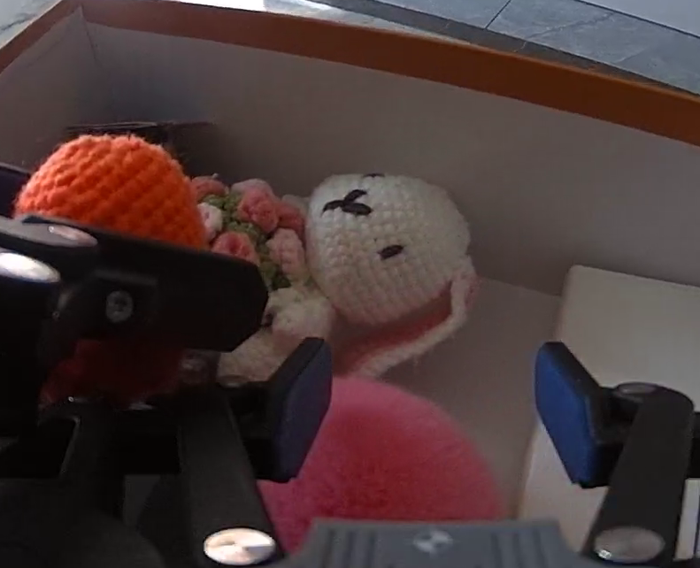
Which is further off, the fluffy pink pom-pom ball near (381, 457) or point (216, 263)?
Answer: The fluffy pink pom-pom ball near (381, 457).
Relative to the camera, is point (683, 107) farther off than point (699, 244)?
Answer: No.
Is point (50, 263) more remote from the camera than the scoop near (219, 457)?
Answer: I can't see the scoop here.
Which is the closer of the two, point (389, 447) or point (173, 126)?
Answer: Point (389, 447).
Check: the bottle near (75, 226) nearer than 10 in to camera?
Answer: I can't find the bottle in this picture.
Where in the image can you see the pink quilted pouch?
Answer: I don't see a pink quilted pouch.
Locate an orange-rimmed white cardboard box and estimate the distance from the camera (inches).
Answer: (536, 86), 7.7 in
